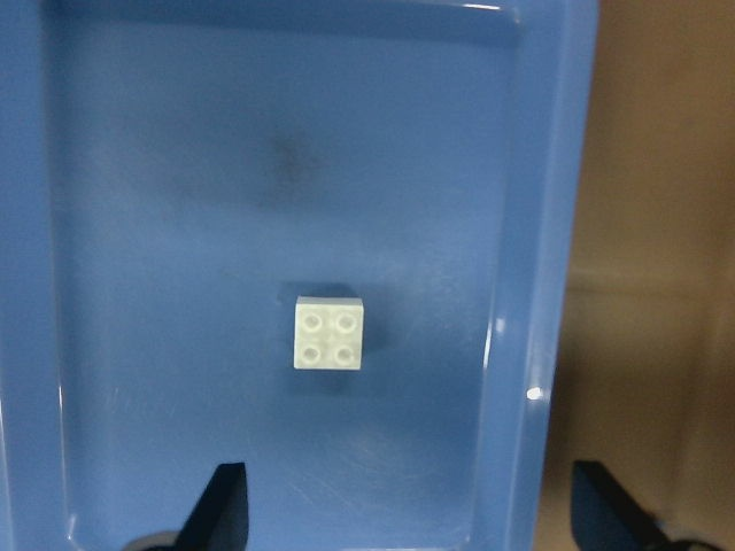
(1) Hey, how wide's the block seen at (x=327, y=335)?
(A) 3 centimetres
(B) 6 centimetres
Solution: (A) 3 centimetres
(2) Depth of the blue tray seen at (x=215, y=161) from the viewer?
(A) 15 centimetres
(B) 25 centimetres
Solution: (B) 25 centimetres
